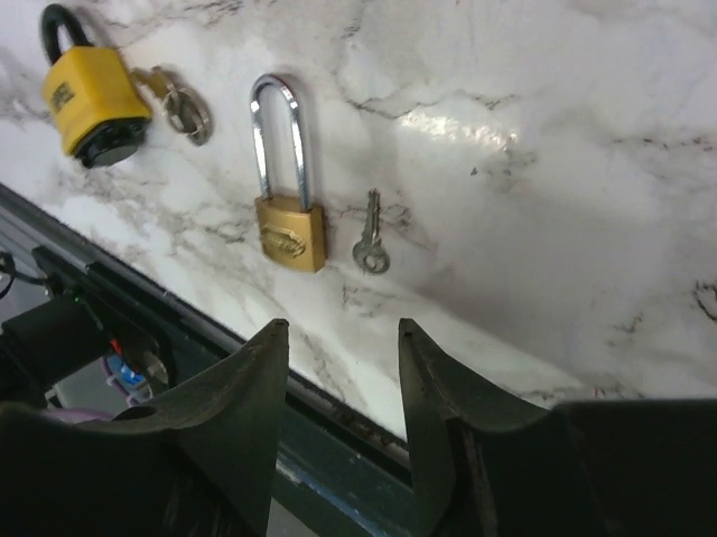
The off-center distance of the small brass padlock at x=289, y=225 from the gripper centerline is 0.022 m left.
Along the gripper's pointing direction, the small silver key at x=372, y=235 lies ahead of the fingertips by 0.034 m.
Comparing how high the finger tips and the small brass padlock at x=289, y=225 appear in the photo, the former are lower.
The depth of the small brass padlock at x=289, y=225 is 0.171 m.
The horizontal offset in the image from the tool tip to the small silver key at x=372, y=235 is 0.010 m right.
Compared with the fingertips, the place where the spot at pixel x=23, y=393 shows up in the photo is lower.
